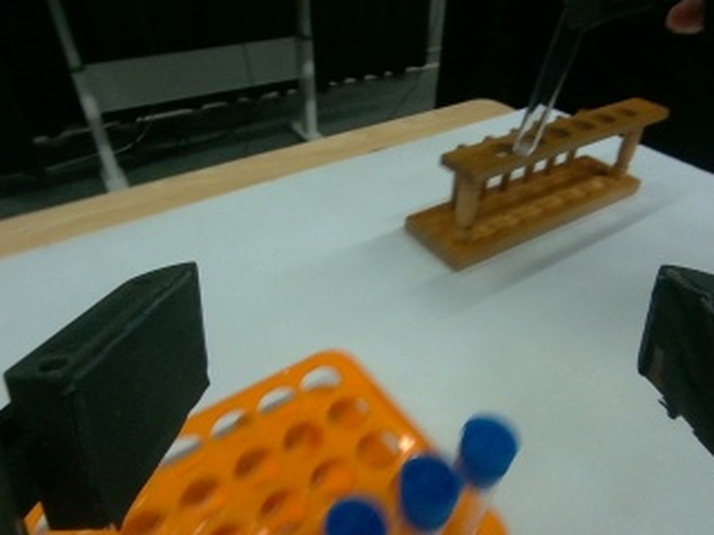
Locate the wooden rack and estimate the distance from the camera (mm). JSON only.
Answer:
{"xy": [527, 186], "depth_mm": 450}

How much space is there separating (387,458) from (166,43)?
1.98 metres

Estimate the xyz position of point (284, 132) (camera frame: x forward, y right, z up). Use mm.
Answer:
(2062, -303, 570)

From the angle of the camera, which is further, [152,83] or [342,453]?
[152,83]

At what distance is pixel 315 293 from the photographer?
35.5cm

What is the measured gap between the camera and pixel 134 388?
0.234ft

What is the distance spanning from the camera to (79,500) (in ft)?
0.21

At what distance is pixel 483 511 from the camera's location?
158 mm

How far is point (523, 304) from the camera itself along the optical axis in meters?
0.35

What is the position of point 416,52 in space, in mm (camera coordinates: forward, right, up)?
(2641, 326, 1180)

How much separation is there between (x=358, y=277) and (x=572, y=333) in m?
0.16

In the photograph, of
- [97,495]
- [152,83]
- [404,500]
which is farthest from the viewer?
[152,83]

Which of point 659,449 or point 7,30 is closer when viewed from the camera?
point 659,449

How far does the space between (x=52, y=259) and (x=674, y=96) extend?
996 millimetres

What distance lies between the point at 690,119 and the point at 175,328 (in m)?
1.01

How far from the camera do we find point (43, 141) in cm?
196.0

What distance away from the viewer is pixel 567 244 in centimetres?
40.4

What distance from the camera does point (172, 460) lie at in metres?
0.20
